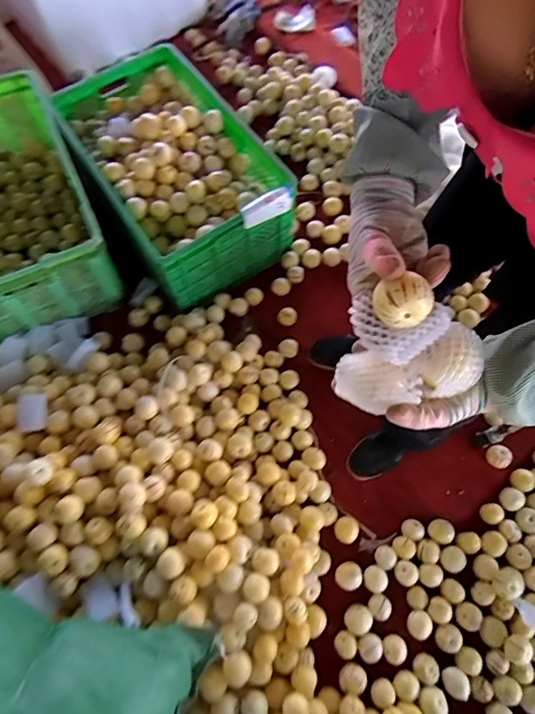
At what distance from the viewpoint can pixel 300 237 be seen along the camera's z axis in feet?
4.375

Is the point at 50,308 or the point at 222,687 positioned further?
the point at 50,308

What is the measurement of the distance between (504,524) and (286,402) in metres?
0.568

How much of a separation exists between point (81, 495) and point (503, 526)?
3.037 feet

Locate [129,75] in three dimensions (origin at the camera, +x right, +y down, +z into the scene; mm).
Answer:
(-410, -839, 1339)

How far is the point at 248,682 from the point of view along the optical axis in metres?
0.837

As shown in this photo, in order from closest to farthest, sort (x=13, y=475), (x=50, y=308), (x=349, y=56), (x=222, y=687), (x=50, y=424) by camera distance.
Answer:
(x=222, y=687), (x=13, y=475), (x=50, y=424), (x=50, y=308), (x=349, y=56)

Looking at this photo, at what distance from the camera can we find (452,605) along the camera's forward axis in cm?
95.1

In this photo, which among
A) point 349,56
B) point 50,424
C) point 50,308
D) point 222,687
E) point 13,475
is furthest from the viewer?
point 349,56

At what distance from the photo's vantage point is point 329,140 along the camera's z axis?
1.439m

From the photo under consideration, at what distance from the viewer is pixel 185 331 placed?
47.01 inches

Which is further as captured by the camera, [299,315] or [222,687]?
[299,315]

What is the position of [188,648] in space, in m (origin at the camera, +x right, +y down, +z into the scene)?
(-0.129, 0.472, 0.728)

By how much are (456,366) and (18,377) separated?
3.537ft

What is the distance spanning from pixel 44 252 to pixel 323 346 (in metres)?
0.875

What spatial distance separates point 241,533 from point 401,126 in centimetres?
78.9

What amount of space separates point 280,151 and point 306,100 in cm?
20.3

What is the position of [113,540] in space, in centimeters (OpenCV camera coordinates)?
(-30.9, 36.8, 90.2)

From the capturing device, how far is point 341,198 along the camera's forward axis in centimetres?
138.2

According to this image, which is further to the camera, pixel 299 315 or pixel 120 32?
pixel 120 32

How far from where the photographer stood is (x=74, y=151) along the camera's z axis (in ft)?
3.870

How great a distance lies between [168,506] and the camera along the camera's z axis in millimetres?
945

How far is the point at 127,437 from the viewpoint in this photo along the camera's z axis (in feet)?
3.323
